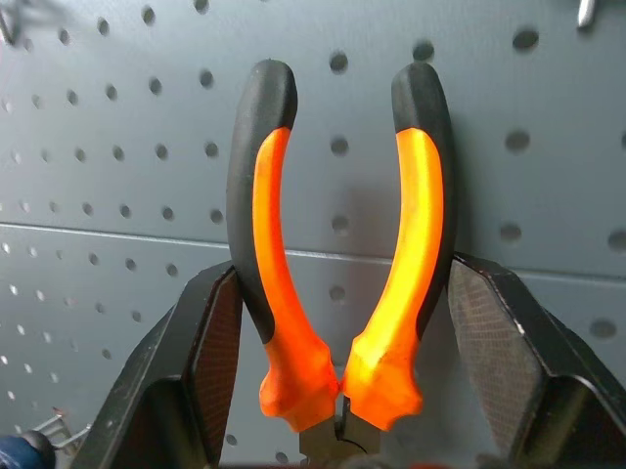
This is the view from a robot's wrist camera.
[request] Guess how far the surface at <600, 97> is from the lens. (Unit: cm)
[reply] Maybe 10.4 cm.
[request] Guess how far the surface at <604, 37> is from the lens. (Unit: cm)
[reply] Maybe 10.1 cm.
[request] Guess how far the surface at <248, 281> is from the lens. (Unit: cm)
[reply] Maybe 8.7 cm.
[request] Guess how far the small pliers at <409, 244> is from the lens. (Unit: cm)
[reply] Maybe 9.0 cm.
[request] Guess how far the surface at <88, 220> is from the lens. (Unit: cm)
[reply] Maybe 19.0 cm.
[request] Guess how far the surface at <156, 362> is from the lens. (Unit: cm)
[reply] Maybe 6.3 cm.
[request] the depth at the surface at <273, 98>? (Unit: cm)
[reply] I'd say 8.6 cm.
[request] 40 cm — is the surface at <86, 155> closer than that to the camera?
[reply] yes
